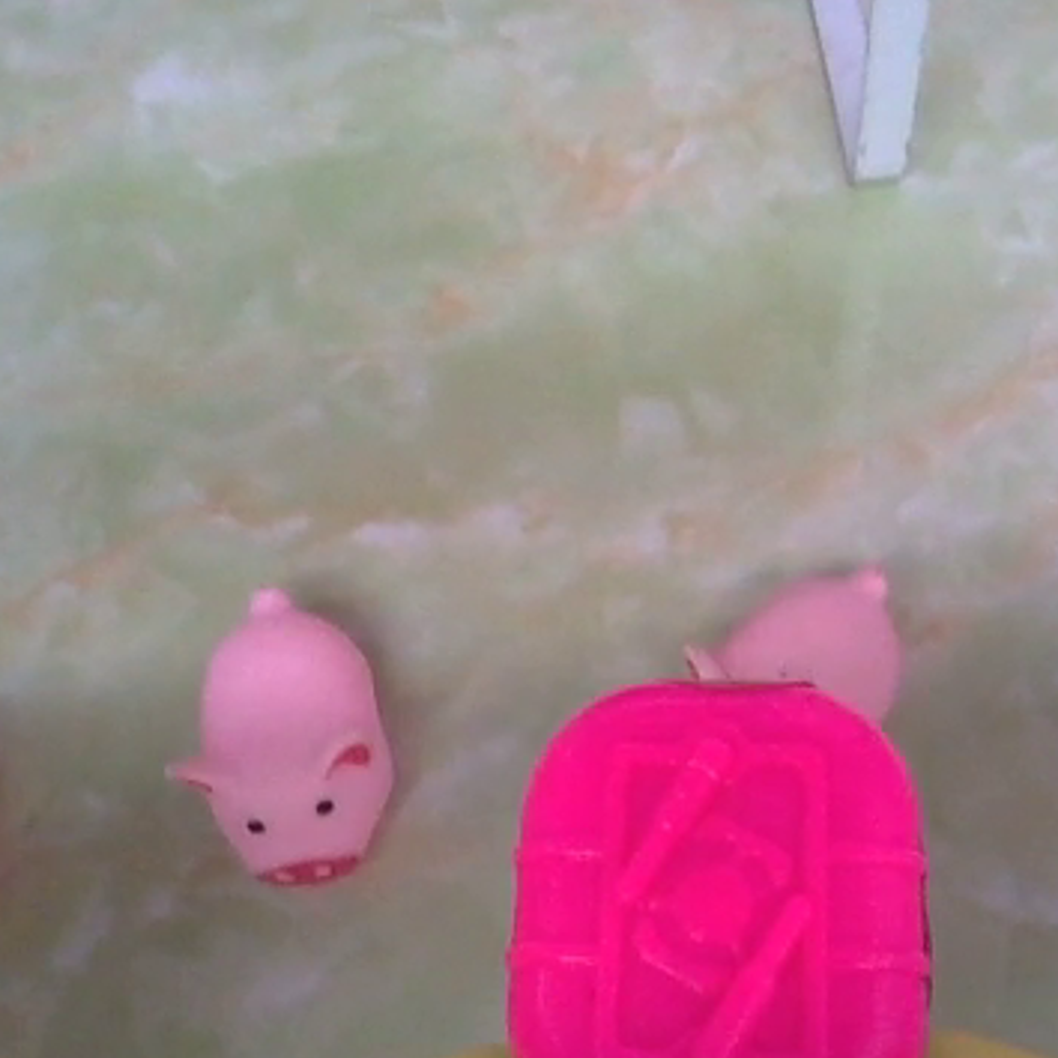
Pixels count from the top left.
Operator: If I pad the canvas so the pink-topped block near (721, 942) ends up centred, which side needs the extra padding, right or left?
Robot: right
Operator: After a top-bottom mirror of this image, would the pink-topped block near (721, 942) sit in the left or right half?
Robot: right
